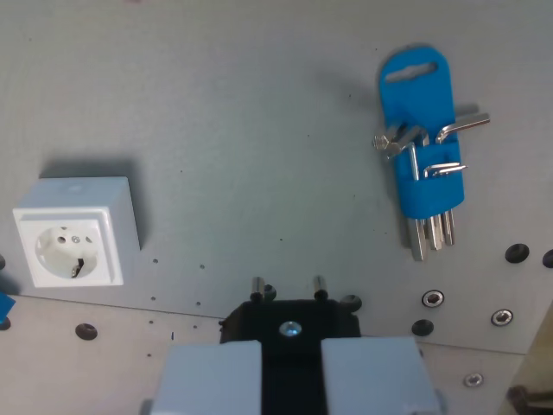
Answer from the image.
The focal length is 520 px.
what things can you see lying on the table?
a white power socket and a hex key set
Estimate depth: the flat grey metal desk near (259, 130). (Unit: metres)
Approximately 0.349m
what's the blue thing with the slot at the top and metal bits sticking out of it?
it's a blue plastic holder with a set of hex keys in it.
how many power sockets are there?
there's one power socket.
